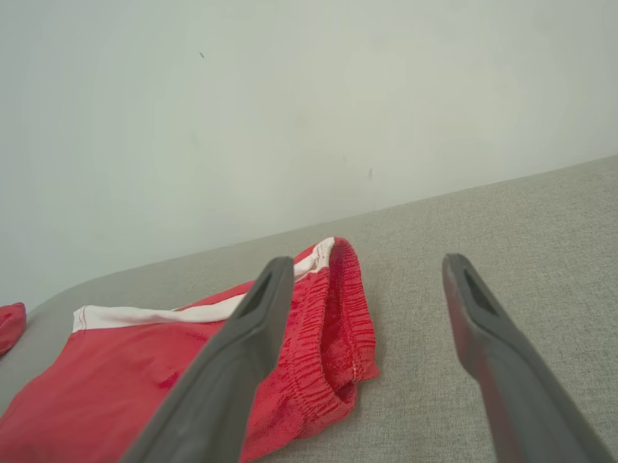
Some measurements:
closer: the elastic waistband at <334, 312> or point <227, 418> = point <227, 418>
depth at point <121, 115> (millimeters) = 723
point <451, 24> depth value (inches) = 19.3
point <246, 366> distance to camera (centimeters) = 8.1
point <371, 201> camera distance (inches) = 25.1
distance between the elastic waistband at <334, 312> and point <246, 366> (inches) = 5.9
